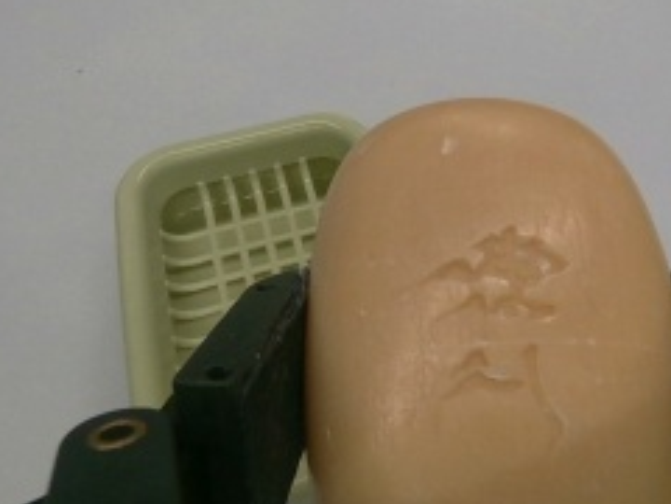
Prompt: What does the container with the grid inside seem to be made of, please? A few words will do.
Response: Glossy moulded plastic

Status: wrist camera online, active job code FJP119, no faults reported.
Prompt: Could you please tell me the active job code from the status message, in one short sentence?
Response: The active job code is FJP119.

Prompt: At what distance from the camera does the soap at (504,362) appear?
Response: About 7.3 cm.

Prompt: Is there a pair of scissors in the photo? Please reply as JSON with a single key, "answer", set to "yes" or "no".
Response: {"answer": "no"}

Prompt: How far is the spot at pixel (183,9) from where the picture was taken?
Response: About 29.8 cm.

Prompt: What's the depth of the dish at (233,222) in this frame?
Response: About 20.9 cm.

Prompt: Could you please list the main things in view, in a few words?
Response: Peach soap bar, pale green slatted dish, dark gripper

